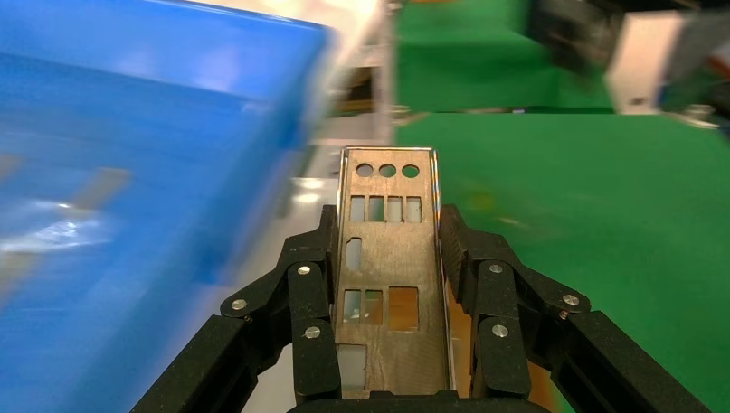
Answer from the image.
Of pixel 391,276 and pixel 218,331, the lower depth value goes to pixel 218,331.
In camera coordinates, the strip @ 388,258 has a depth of 16.5cm.
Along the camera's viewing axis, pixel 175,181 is 25.2cm out.
